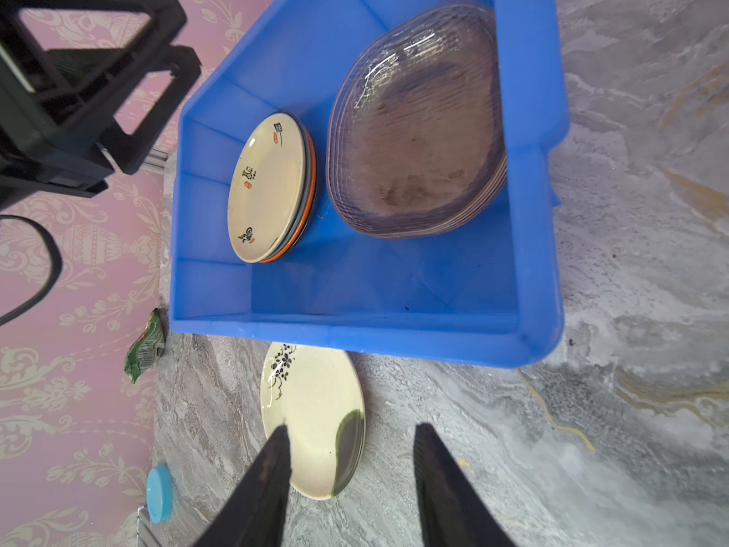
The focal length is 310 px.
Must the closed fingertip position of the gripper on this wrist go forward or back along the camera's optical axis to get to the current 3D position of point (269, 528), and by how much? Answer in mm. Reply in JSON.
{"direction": "back", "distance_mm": 20}

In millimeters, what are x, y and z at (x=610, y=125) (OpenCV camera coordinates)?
(139, -79, 179)

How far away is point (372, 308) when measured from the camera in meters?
0.272

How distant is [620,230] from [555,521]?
0.159 metres

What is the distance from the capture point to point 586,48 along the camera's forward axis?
188 mm

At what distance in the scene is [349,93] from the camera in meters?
0.254

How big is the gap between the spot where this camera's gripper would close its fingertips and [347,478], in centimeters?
19.9

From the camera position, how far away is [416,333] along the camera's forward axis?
13.9cm

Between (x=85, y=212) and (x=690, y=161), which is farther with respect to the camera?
(x=85, y=212)

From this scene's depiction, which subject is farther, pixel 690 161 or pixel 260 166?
pixel 260 166

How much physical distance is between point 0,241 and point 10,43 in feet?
2.153

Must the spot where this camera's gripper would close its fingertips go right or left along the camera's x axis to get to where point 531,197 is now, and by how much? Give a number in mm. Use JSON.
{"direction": "right", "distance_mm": 65}

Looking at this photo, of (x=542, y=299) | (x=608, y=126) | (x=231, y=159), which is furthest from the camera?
(x=231, y=159)

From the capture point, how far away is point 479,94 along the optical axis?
0.204 meters

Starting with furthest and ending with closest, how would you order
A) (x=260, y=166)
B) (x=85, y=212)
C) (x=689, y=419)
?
(x=85, y=212) → (x=260, y=166) → (x=689, y=419)

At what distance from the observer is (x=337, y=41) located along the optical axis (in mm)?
257

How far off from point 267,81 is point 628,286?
0.325 m

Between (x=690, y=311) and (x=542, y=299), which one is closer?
(x=542, y=299)

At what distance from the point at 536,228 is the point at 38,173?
0.210m

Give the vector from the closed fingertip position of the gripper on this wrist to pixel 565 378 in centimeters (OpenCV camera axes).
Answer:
(12.2, 0.9, 9.1)

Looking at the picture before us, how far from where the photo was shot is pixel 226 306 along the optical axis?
368mm

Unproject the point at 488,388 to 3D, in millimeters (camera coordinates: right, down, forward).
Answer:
(82, 72, 212)

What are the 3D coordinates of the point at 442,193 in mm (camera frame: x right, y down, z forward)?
(54, -52, 216)

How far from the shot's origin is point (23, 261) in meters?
0.538

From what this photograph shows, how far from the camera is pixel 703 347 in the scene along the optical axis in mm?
154

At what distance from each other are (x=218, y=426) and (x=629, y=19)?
562 mm

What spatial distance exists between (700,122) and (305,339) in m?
0.229
